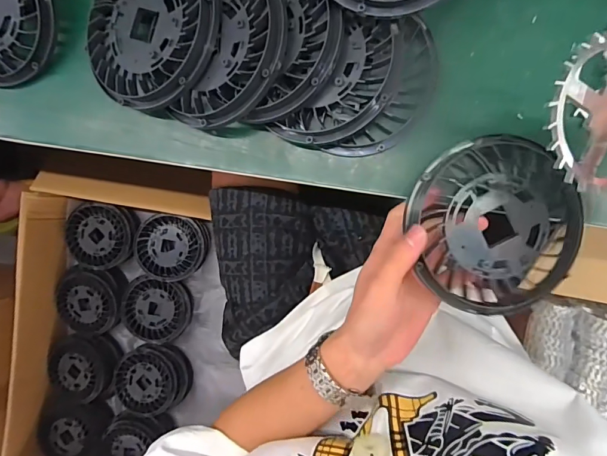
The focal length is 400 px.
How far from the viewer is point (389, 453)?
314mm

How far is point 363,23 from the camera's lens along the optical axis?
1.022 ft

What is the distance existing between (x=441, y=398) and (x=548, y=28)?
319 millimetres

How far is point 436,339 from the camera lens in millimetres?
401

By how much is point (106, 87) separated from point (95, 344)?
2.247 ft

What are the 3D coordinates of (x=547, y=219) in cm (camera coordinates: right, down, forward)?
(18.2, -0.6, 29.8)

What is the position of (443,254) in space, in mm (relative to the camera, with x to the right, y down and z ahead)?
(104, 20, 296)

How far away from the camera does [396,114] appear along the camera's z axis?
33.3 centimetres

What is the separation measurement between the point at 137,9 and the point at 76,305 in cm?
70.3

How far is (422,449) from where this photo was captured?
30.9cm

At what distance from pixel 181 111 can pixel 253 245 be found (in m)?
0.200

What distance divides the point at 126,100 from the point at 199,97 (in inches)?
2.64

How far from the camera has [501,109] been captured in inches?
12.85

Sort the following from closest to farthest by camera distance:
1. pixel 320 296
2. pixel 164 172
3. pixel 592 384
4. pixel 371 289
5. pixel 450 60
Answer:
pixel 371 289, pixel 450 60, pixel 320 296, pixel 592 384, pixel 164 172

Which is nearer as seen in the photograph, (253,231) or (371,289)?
(371,289)

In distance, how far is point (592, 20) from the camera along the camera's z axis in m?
0.316

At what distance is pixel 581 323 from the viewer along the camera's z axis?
78.0 cm

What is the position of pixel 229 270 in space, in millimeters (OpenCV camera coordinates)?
(-95, 54, 507)

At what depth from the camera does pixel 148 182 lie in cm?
98.5

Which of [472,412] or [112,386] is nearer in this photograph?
[472,412]

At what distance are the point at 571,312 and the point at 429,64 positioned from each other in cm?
66.6

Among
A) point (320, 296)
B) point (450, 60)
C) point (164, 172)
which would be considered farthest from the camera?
point (164, 172)

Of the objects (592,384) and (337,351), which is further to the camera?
(592,384)
